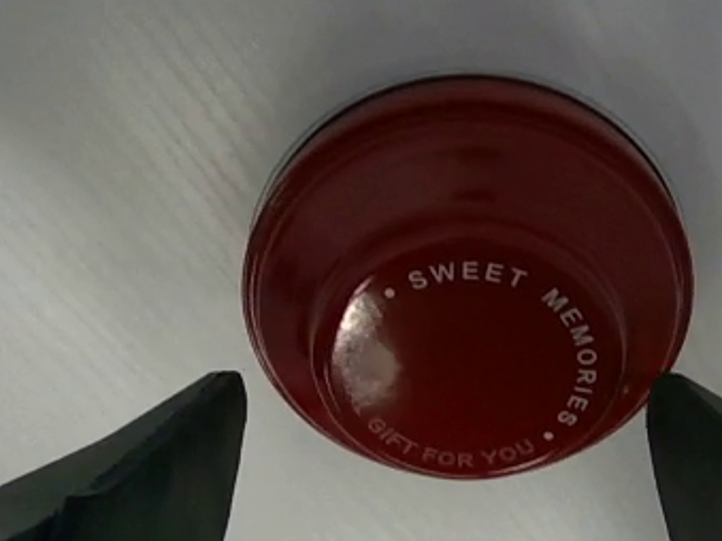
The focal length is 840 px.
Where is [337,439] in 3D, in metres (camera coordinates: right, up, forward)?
(-0.004, -0.034, 0.166)

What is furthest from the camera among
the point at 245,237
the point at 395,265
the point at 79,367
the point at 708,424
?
the point at 79,367

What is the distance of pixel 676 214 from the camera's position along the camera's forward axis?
0.479 ft

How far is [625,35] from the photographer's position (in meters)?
0.138

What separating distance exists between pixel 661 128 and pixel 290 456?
0.358 ft

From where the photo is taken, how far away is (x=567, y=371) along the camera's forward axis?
0.460ft

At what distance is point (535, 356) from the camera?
0.457 feet

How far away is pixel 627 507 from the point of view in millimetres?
193

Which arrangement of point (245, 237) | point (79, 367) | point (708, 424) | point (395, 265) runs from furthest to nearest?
point (79, 367) > point (245, 237) > point (395, 265) > point (708, 424)

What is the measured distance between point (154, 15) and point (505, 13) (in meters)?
0.059

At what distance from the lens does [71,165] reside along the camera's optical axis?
0.162 meters

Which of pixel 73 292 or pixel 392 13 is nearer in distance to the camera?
pixel 392 13

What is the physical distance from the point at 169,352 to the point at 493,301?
79mm

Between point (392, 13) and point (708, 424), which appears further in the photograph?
point (392, 13)

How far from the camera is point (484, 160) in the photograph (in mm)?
134

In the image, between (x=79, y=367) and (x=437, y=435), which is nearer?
(x=437, y=435)

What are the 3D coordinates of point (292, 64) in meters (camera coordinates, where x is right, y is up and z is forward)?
(-0.012, 0.036, 0.147)

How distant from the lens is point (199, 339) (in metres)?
0.180

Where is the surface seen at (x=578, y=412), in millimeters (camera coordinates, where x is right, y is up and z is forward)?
(38, -25, 144)

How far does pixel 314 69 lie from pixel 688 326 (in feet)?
0.298

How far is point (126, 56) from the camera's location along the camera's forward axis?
150 mm

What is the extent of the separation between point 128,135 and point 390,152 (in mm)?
51

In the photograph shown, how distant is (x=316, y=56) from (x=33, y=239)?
69mm
